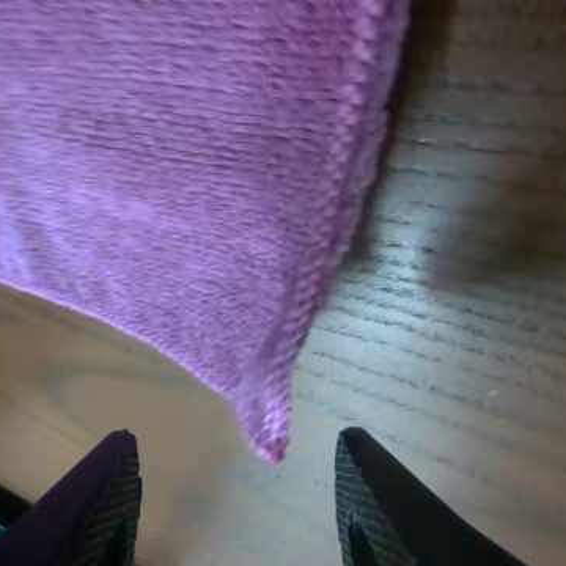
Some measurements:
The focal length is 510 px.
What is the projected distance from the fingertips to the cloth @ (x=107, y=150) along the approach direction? Estimated 5 cm.
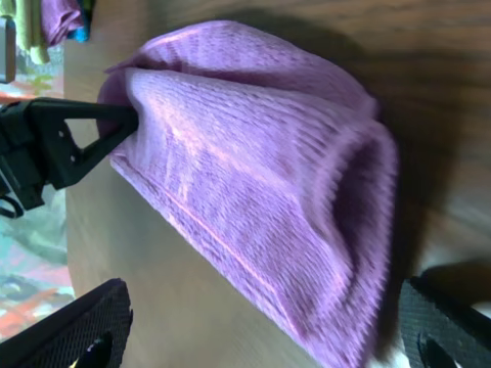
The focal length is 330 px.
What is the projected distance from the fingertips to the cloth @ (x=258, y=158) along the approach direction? Estimated 5 cm.
